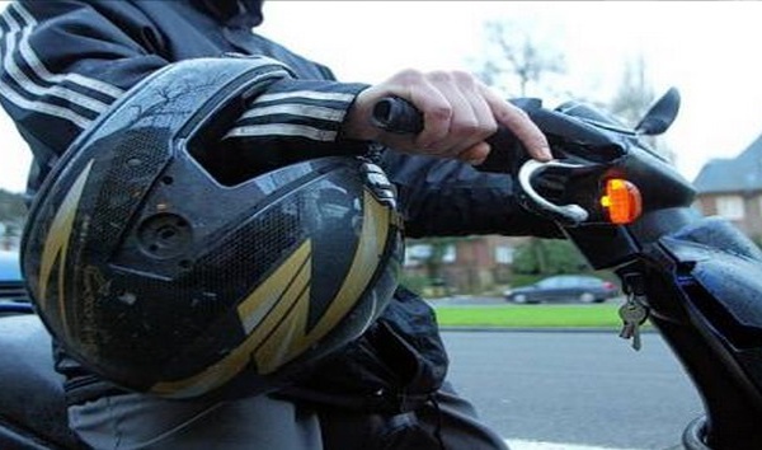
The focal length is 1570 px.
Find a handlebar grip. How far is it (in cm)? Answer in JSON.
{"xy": [413, 125], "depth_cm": 127.7}
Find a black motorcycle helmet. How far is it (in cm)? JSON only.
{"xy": [205, 245], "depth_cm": 123.9}
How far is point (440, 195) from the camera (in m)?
1.640
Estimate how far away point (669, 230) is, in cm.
136.9
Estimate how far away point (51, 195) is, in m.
1.289
